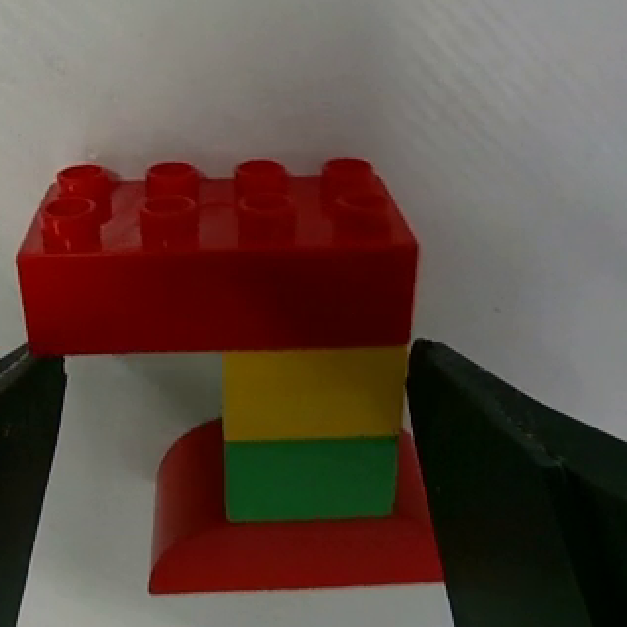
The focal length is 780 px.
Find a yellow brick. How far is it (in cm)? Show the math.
Pixel: (284, 394)
Endpoints: (224, 397), (402, 390)
Size in the image = √((402 − 224)² + (397 − 390)²) = 178 px
Physical size ≈ 3.0 cm
Distance from the camera = focal length × physical size / size in the image = 780 × 3.0 / 178 = 13.1 cm
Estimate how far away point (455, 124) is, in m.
0.14
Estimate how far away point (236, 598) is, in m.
0.20
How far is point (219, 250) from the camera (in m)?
0.12
